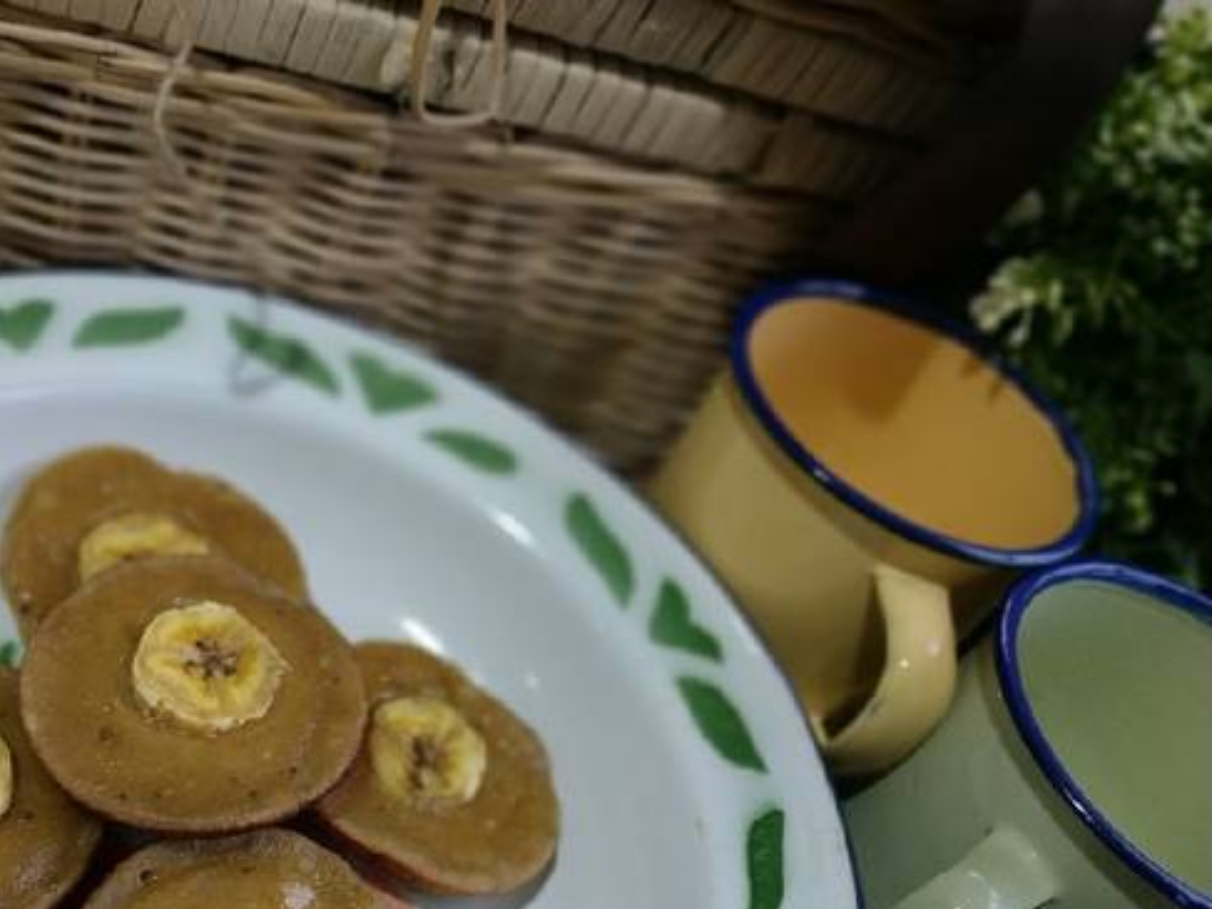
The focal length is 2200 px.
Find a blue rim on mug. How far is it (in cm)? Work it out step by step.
Location: (862, 499)
Edge pixels: (737, 310), (1086, 539)
Size in the image = sqrt((1086 - 737)^2 + (539 - 310)^2) = 417 px
Actual size: about 8.6 cm
Distance from the camera = focal length * actual size / size in the image = 2200 * 8.6 / 417 = 45.4 cm
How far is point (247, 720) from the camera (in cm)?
41.3
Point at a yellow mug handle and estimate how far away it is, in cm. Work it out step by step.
Location: (899, 678)
Edge pixels: (864, 773), (932, 584)
Size in the image = sqrt((932 - 864)^2 + (773 - 584)^2) = 201 px
Actual size: about 3.9 cm
Distance from the camera = focal length * actual size / size in the image = 2200 * 3.9 / 201 = 42.7 cm
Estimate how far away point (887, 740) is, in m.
0.43
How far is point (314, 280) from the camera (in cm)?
48.0
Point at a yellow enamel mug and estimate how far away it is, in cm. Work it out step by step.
Location: (872, 499)
Edge pixels: (832, 280), (902, 758)
Size in the image = sqrt((902 - 832)^2 + (758 - 280)^2) = 483 px
Actual size: about 10.3 cm
Distance from the camera = focal length * actual size / size in the image = 2200 * 10.3 / 483 = 46.9 cm
